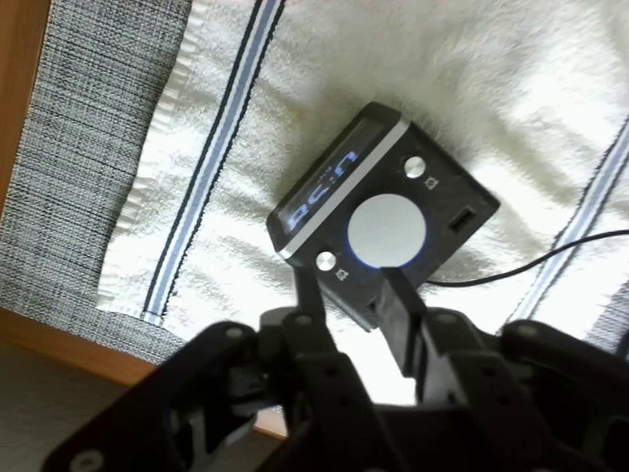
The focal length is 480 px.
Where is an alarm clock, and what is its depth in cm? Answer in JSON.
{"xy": [385, 207], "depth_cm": 24.1}
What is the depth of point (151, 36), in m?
0.30
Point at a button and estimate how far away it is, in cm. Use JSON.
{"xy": [414, 164], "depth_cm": 23.9}
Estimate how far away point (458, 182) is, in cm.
24.1
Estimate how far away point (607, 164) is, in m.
0.29
